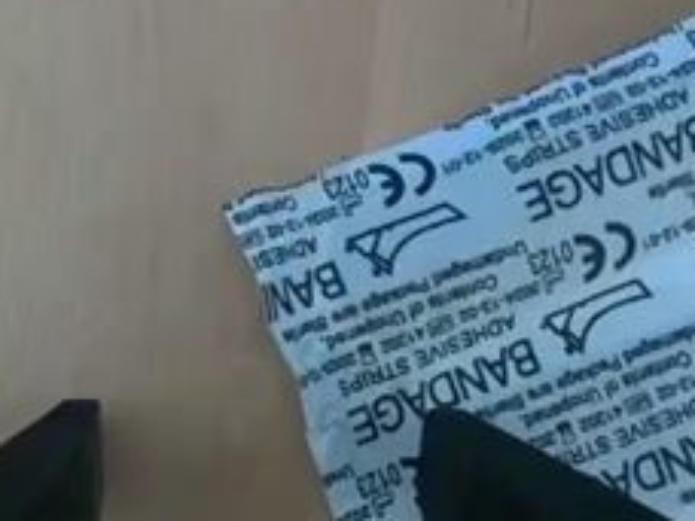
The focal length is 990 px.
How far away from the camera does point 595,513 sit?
0.272 ft

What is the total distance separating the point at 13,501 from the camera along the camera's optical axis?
7.5 cm

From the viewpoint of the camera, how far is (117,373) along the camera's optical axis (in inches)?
3.77

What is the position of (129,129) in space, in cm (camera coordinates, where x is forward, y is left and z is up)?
(9.9, 2.2, 1.3)

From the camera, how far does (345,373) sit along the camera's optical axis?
0.326ft

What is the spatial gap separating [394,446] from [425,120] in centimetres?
3.3

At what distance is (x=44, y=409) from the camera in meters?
0.096

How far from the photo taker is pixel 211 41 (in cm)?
10.1

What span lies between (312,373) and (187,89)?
0.031 metres

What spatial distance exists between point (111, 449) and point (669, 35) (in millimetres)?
70

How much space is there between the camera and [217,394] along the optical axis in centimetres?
9.7

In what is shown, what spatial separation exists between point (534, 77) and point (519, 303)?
23 millimetres

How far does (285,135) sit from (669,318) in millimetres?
42

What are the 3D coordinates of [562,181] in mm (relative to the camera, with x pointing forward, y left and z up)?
(105, -21, 8)

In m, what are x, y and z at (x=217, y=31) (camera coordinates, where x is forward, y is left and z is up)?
(0.101, 0.014, 0.024)

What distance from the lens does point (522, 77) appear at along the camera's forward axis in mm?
105

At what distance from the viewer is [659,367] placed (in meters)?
0.105

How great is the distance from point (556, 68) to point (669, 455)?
0.133 feet
